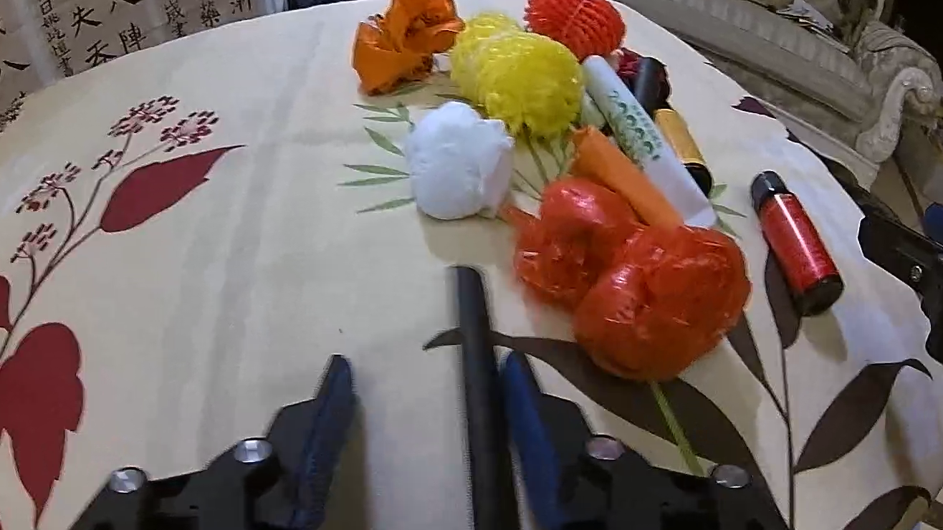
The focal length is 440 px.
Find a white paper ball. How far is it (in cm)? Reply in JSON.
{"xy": [461, 171], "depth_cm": 15.2}
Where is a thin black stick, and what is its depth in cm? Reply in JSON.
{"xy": [486, 422], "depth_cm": 11.0}
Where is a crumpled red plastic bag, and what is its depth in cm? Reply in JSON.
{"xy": [636, 278], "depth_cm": 10.4}
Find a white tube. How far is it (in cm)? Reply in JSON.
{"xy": [636, 128], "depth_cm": 16.4}
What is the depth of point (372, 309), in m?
0.142
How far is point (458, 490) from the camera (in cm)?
10.3
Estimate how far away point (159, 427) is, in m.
0.112
